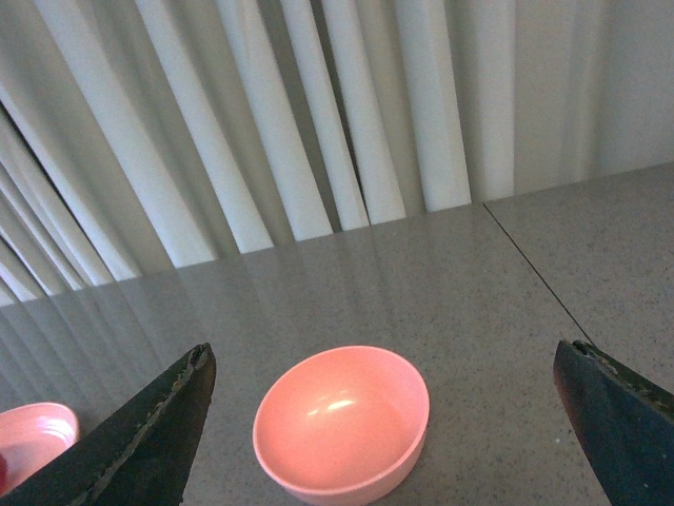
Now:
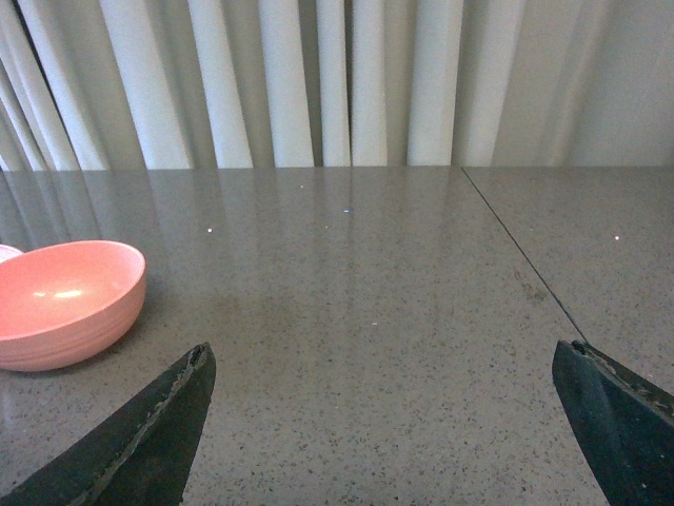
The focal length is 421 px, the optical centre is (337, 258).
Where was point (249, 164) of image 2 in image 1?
[269, 244]
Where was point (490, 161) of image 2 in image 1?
[512, 189]
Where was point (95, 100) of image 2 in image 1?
[115, 215]
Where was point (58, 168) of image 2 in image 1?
[95, 283]
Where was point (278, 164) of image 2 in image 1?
[297, 238]
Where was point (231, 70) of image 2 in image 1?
[233, 161]
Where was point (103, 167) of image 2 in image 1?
[135, 274]
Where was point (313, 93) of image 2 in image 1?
[317, 163]
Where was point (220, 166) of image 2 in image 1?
[242, 251]
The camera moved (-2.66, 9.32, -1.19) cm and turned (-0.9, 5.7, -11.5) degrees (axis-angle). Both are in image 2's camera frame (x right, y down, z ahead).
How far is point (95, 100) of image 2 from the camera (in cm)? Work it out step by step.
Same point in image 1: (115, 215)
Lens distortion: small
With the camera's turn undone = (115, 215) rotated by (0.9, -5.7, 11.5) degrees = (73, 155)
Parallax in y = 155 - 100 = 55 px
Pixels from centre = 155 - 258 = -103 px
Depth = (focal length * move down - pixels from centre * move ahead) / parallax = (421 * 9.32 - (-103) * (-1.19)) / 55 = (3923.72 - 122.57) / 55 = 3801.15 / 55 = 69.1 cm
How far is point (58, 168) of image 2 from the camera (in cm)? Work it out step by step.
Same point in image 1: (95, 283)
Lens distortion: small
With the camera's turn undone = (95, 283) rotated by (0.9, -5.7, 11.5) degrees = (36, 222)
Parallax in y = 222 - 168 = 54 px
Pixels from centre = 222 - 258 = -36 px
Depth = (focal length * move down - pixels from centre * move ahead) / parallax = (421 * 9.32 - (-36) * (-1.19)) / 54 = (3923.72 - 42.84) / 54 = 3880.88 / 54 = 71.9 cm
